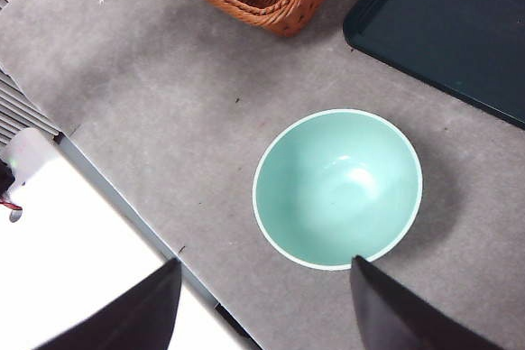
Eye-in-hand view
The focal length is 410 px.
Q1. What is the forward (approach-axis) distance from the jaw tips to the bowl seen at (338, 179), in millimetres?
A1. 215 mm

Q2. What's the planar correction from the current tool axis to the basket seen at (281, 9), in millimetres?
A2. right: 15 mm / up: 76 mm

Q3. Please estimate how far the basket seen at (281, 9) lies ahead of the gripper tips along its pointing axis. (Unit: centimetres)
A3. 28.2 cm

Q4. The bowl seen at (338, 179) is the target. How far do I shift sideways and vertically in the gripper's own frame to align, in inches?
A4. right: 2.5 in / down: 2.3 in

